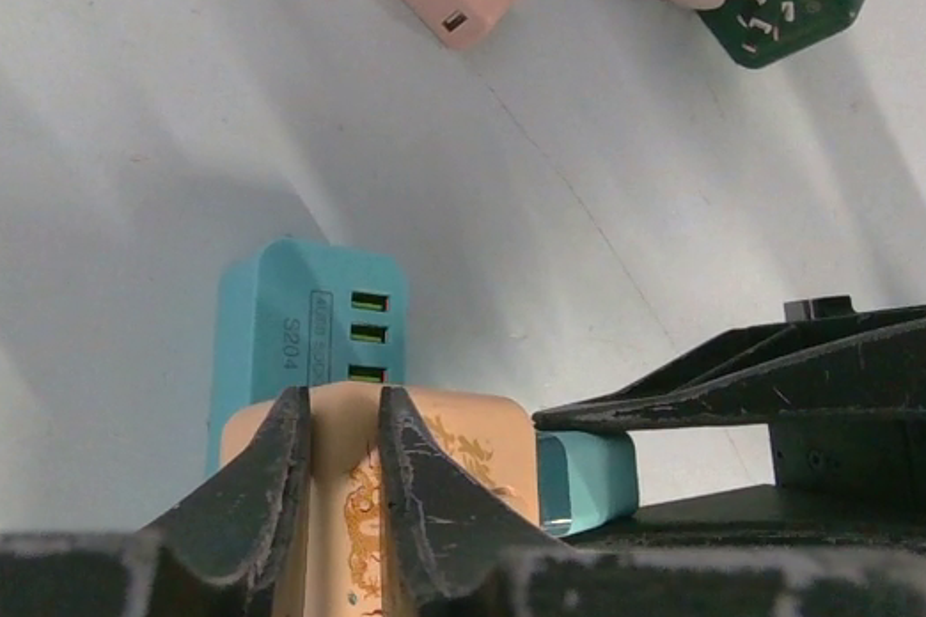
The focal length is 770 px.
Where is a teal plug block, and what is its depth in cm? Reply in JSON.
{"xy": [313, 300], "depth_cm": 21.4}
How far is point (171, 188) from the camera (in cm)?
23.2
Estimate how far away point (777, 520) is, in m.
0.190
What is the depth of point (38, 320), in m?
0.209
